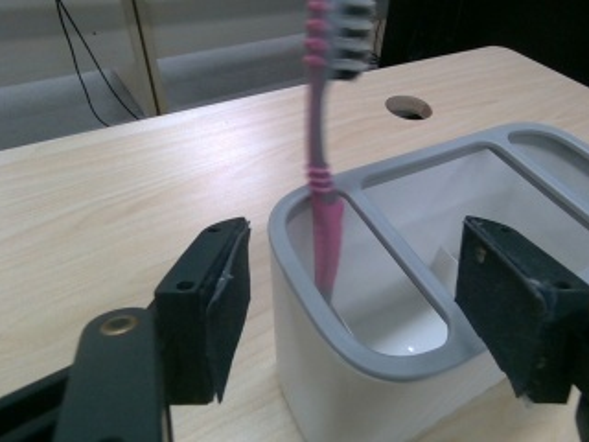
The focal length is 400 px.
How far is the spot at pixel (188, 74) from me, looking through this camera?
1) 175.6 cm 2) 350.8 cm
1) 175.6 cm
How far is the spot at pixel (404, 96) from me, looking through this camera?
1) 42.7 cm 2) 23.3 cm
1) 42.7 cm
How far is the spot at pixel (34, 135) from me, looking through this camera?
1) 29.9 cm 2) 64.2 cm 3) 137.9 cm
3) 137.9 cm
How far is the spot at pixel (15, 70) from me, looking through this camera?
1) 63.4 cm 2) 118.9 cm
2) 118.9 cm
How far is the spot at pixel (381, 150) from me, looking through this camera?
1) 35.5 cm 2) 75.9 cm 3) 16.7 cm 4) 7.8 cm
1) 35.5 cm
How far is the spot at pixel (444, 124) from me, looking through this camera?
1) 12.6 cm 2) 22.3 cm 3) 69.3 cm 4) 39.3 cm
4) 39.3 cm
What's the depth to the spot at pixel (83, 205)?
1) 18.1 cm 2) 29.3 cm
2) 29.3 cm
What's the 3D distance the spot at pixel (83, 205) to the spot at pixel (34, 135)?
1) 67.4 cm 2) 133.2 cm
2) 133.2 cm
